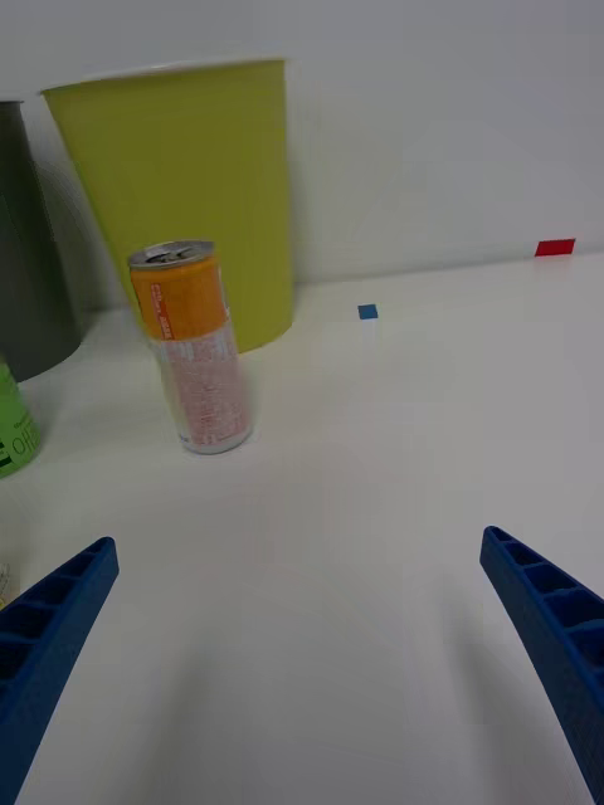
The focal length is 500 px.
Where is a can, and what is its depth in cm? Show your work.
Pixel: (190, 350)
Endpoints: (168, 241), (215, 452)
Size in pixels = √((215 - 168)² + (452 - 241)²) = 216 px
Physical size ≈ 13.9 cm
Depth = focal length · physical size / size in pixels = 500 · 13.9 / 216 = 32.2 cm
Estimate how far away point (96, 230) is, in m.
0.564
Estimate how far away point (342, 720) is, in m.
0.189
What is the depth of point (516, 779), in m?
0.168
